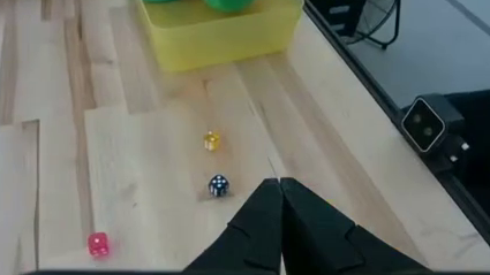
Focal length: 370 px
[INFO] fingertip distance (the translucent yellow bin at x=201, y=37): 333 millimetres
